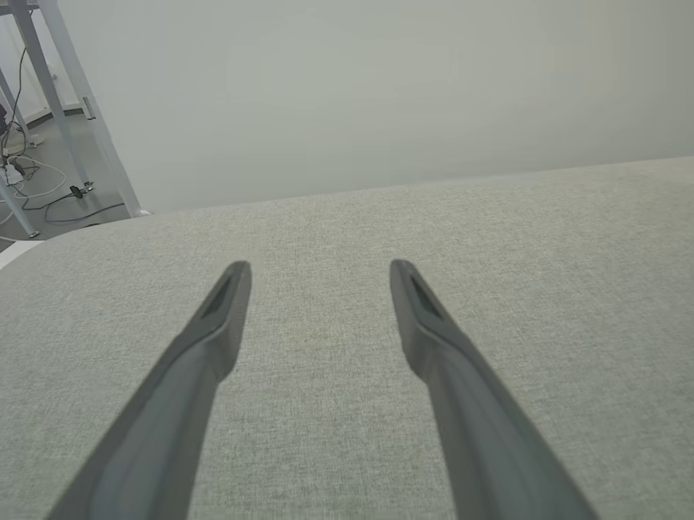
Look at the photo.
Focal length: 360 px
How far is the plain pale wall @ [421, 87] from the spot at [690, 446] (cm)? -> roughly 51.5 cm
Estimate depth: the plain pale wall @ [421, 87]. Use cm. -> roughly 54.6 cm
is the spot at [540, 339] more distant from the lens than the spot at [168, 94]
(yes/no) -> no
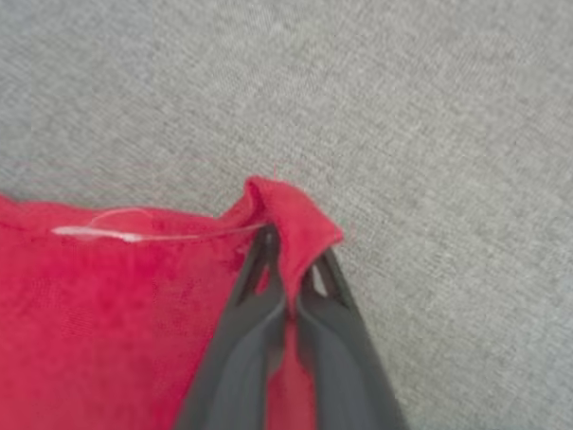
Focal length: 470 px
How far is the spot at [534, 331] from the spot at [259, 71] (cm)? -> roughly 11.8 cm
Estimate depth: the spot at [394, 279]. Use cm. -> roughly 14.6 cm
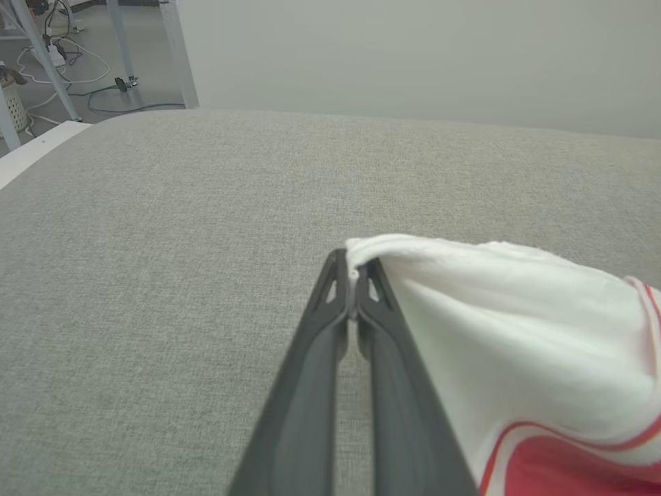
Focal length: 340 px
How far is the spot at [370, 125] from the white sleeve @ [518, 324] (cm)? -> roughly 31.6 cm
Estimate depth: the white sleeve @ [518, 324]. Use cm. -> roughly 10.2 cm
